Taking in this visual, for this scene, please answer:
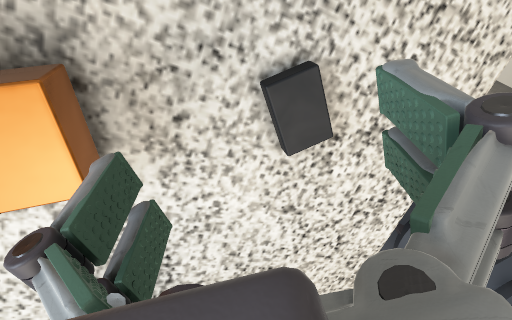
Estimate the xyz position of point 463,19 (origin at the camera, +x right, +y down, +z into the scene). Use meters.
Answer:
(0.160, -0.108, 0.227)

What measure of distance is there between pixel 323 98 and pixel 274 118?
1.49 inches

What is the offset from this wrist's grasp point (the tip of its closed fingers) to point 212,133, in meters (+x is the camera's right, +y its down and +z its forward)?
(-0.033, -0.019, 0.083)

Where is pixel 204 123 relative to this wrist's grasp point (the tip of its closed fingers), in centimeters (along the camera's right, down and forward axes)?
(-3.8, -2.6, 7.7)

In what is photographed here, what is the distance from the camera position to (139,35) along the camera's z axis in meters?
0.176

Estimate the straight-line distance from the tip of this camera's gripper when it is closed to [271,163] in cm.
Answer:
11.0

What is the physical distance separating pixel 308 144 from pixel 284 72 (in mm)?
57

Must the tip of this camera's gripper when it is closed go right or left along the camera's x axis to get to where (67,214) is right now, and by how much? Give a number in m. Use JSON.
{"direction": "left", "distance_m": 0.066}

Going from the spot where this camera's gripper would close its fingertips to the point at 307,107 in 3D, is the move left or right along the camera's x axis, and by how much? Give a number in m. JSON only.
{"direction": "right", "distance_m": 0.036}

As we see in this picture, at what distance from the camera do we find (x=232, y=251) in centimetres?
28.3

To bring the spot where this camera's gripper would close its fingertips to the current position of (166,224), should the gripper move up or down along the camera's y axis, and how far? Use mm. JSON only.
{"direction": "down", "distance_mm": 34}

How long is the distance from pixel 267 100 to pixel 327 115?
47 mm

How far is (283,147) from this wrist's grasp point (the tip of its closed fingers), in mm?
93

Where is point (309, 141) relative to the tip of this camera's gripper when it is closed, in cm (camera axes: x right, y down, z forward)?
(4.0, -1.3, 8.9)

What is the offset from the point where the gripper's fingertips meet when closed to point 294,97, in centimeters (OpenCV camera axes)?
(2.6, -4.3, 6.8)

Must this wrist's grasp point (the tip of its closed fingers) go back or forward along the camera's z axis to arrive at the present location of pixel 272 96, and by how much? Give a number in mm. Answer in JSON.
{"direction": "forward", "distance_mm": 64}

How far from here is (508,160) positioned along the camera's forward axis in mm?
65

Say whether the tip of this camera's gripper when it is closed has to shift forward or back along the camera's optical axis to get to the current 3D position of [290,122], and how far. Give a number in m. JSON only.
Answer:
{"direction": "forward", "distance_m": 0.077}

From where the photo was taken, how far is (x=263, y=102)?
0.713 feet

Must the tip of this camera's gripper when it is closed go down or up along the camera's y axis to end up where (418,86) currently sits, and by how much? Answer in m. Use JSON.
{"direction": "up", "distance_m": 0.022}
